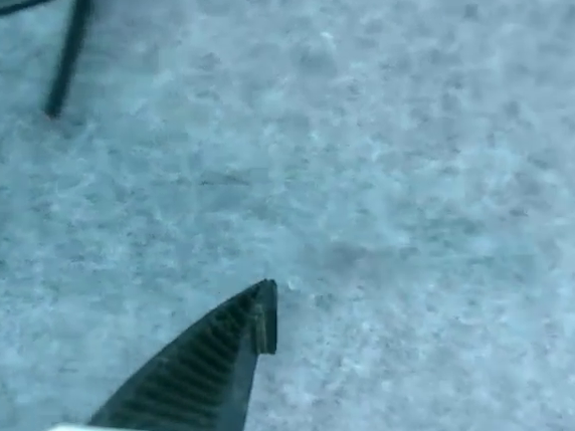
The point at (441,311) is at a depth of 12.3 centimetres.
Along the camera's viewing axis, the point at (270,430) is 12.9 centimetres out.
From the viewpoint of this photo, the point at (207,34) is 11.2 centimetres away.
Measured from the camera, the point at (22,355) is 12.7 centimetres away.
The point at (183,104) is at a depth of 11.5 centimetres.
The point at (141,226) appears at a camera distance of 12.1 centimetres.
The point at (68,61) lies at roughly 11.0 centimetres from the camera.
